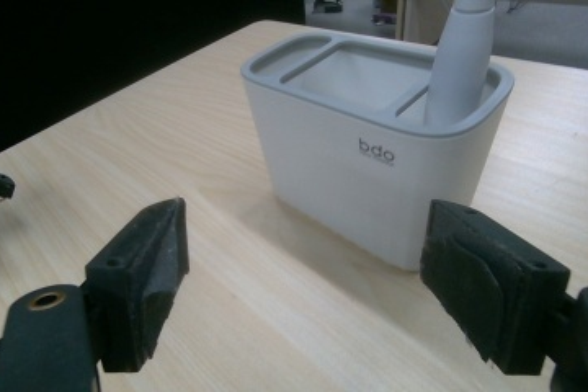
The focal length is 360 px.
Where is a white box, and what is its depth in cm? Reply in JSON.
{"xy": [360, 164], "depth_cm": 18.9}
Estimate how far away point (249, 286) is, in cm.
24.4
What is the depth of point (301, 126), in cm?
20.7
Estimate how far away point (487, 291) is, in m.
0.073
